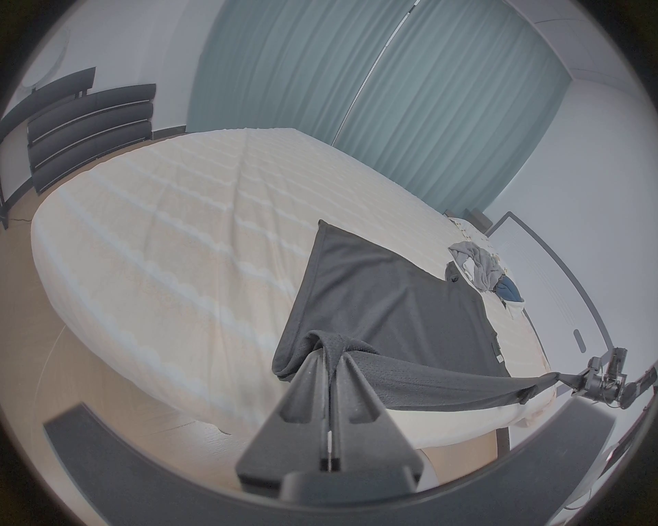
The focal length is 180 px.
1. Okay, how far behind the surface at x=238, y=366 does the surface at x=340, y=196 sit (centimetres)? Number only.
37.9
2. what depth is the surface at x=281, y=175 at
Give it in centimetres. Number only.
45.0
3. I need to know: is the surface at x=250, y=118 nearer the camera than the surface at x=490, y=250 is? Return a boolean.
false
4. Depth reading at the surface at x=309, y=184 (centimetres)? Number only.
48.3
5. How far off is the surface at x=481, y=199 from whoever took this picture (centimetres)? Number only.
145.3
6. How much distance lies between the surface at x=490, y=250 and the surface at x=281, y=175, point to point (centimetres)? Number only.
133.9
